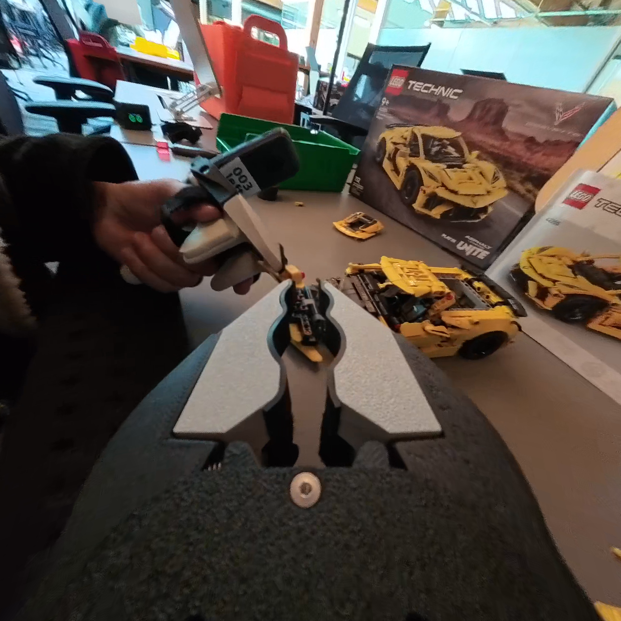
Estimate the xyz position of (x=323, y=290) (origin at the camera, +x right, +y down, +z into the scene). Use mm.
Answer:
(6, -9, 123)

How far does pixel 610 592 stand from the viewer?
0.16 m

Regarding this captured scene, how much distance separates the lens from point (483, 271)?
1.643 ft

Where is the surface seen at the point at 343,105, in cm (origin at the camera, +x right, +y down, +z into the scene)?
(16.5, -103.6, 131.9)

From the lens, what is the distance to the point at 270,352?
0.09 metres

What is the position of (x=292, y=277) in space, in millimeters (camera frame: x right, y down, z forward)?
(-11, -20, 162)

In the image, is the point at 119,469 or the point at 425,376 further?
the point at 425,376

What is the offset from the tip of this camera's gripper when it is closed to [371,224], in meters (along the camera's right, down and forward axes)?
(0.120, -0.153, 0.361)

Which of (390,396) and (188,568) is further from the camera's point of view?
(390,396)

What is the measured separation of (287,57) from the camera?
36.52 inches

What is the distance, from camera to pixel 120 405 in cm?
16.6

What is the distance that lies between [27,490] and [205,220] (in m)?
0.17

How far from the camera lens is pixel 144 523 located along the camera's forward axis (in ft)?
0.15

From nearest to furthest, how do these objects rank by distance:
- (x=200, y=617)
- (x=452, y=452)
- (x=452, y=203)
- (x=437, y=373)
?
(x=200, y=617) → (x=452, y=452) → (x=437, y=373) → (x=452, y=203)

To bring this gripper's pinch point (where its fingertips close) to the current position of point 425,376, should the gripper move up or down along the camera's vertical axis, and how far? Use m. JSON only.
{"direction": "down", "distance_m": 0.035}

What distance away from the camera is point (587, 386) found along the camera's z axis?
12.14 inches

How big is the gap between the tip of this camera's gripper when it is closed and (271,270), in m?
0.03

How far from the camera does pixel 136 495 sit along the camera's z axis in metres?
0.05

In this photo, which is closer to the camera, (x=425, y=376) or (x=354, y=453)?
(x=425, y=376)

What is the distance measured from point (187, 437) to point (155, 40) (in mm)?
5030

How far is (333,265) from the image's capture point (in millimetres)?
397

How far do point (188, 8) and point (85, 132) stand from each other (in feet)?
1.52

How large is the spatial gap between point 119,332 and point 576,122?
61.6cm

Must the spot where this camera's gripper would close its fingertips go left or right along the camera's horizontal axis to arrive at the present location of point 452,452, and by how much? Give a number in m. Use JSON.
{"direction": "right", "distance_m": 0.033}

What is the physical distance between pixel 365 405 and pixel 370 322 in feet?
0.13

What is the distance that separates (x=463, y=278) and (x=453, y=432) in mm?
329

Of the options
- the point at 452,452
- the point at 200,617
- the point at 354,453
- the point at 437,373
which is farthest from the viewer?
the point at 354,453
